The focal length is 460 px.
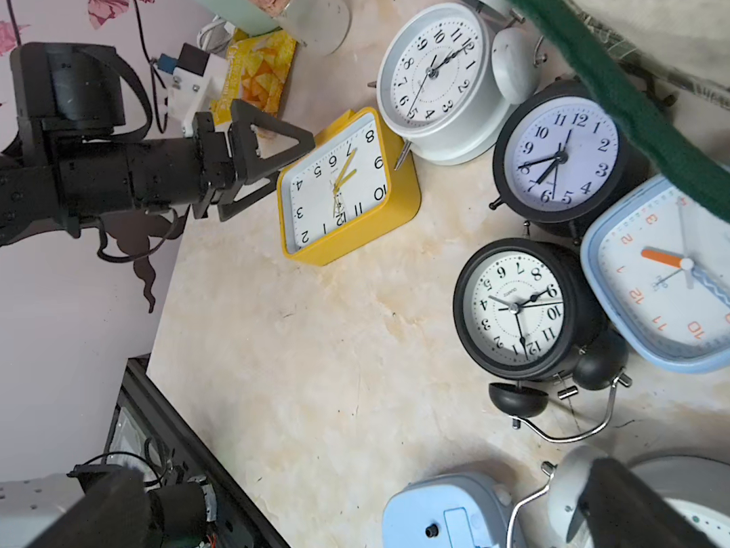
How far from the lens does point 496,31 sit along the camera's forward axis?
0.36 meters

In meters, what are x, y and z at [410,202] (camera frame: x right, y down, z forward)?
(0.039, -0.060, 0.393)

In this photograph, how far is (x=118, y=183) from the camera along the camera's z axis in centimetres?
37.1

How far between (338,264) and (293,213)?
7.3 cm

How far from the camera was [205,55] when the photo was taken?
42.6 cm

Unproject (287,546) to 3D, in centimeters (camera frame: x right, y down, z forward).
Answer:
(-7.5, 24.2, 46.4)

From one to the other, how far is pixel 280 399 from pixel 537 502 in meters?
0.28

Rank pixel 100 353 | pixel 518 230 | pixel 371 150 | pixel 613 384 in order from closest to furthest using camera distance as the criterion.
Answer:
pixel 613 384 → pixel 518 230 → pixel 371 150 → pixel 100 353

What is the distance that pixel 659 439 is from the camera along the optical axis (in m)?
0.27

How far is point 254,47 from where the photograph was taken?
1.835 feet

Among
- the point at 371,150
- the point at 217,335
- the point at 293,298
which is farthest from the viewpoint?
the point at 217,335

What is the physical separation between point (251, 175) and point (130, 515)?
0.31m

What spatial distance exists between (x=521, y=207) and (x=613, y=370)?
0.11m

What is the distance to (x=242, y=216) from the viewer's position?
1.960 ft

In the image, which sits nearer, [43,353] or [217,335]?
[217,335]

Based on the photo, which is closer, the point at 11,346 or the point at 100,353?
the point at 11,346

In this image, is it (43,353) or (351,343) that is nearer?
(351,343)

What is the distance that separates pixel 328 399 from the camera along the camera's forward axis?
448 millimetres

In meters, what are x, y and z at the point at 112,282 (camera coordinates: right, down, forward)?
(-0.396, 0.009, 0.718)

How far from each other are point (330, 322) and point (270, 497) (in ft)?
0.59

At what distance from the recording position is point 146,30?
652 millimetres

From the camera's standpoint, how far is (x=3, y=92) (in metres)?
0.56

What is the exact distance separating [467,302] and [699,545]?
0.24 metres
